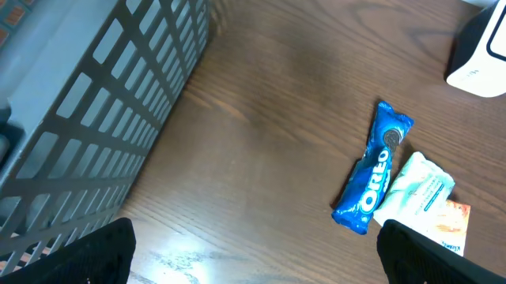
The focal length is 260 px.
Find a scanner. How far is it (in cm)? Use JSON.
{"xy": [478, 56], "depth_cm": 36.4}
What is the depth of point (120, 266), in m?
0.091
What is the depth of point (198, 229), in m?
0.351
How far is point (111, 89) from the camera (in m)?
0.184
